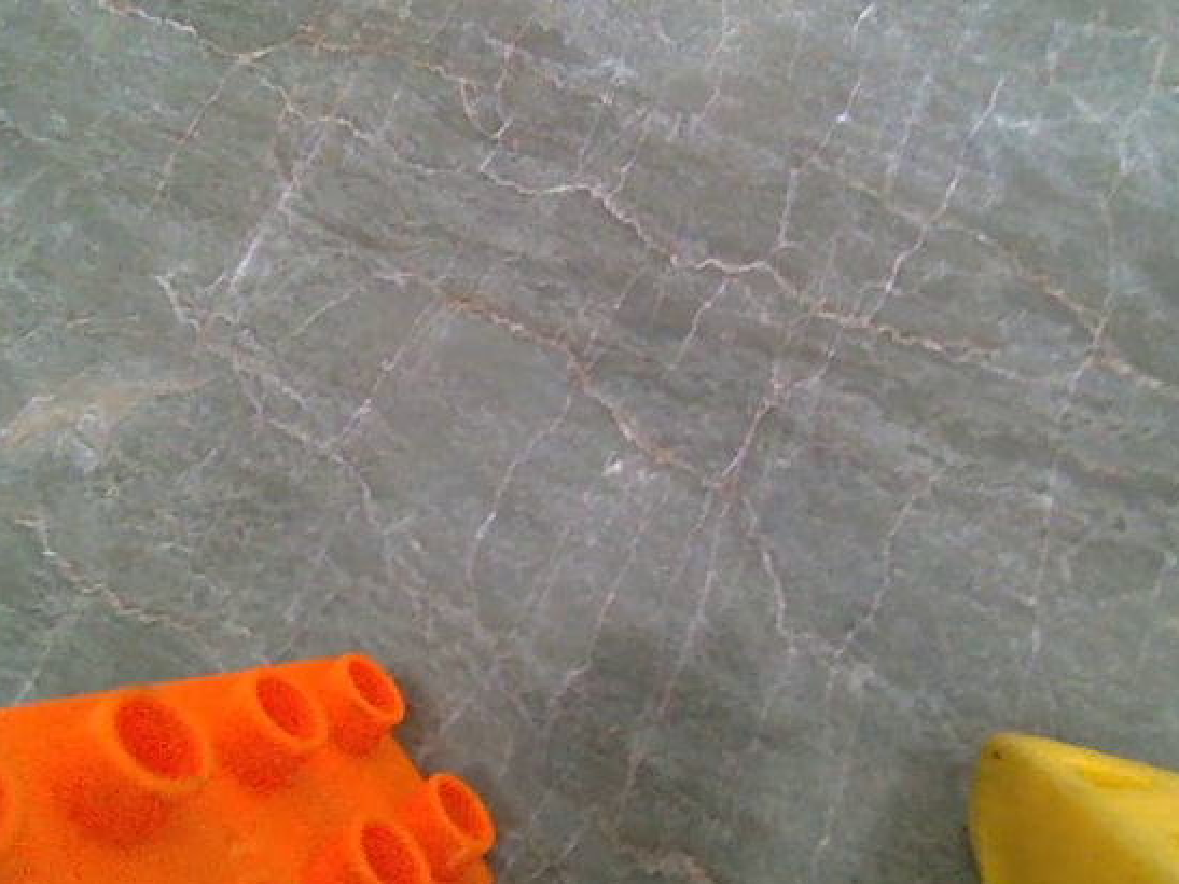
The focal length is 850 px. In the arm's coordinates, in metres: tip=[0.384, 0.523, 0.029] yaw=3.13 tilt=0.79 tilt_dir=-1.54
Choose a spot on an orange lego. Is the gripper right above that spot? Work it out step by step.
Orange lego: at (225, 826)
Where the gripper would land: (614, 774)
Error right in the picture ≈ -0.029 m
Error up in the picture ≈ -0.003 m
Picture right, in the arm's axes = (cos(yaw), sin(yaw)) = (cos(3.13), sin(3.13)) = (-1.000, 0.012)
Picture up, in the arm's axes = (-sin(yaw), cos(yaw)) = (-0.012, -1.000)
Move = error right * picture right + error up * picture up = -0.029 * (-1.000, 0.012) + (-0.003) * (-0.012, -1.000) = (0.029, 0.003) m
Target = tip + move = (0.384, 0.523) + (0.029, 0.003) = (0.413, 0.526) m
Distance to move = sqrt(0.029^2 + 0.003^2) = 0.029 m
Lined up (within 0.02 m)? 0.029 >= 0.02, so no
